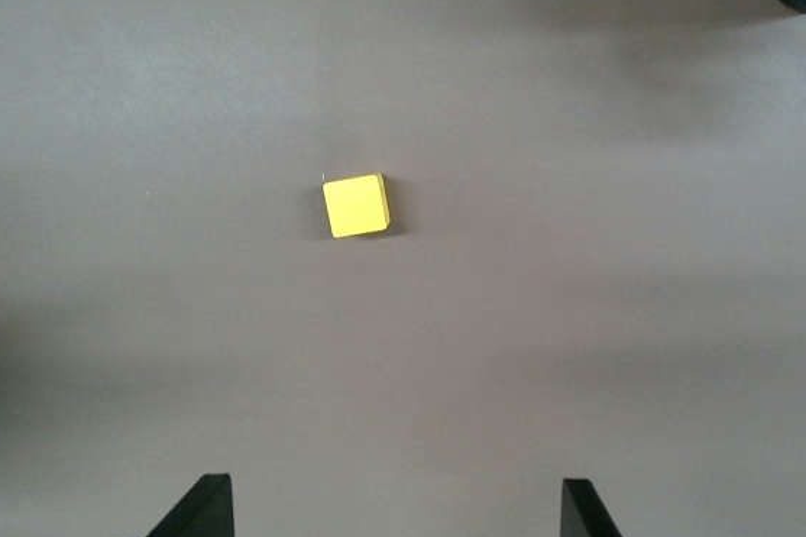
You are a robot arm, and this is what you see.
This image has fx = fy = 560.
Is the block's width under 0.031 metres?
nope
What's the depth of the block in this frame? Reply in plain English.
The distance from the camera to the block is 0.489 metres.
